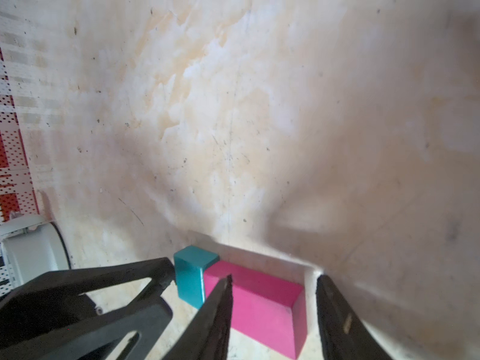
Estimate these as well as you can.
Compute the left/right, up/down and forward/back components of the move to the magenta block near <262, 307>, in the hand frame. [cm] No need to be exact.
left 0, down 1 and forward 0

